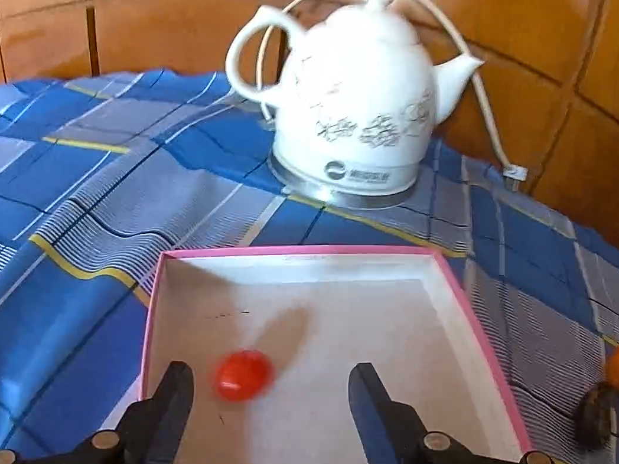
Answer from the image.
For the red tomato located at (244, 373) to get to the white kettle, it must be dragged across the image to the right.
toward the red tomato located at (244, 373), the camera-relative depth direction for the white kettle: closer
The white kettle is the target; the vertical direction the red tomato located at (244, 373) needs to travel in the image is up.
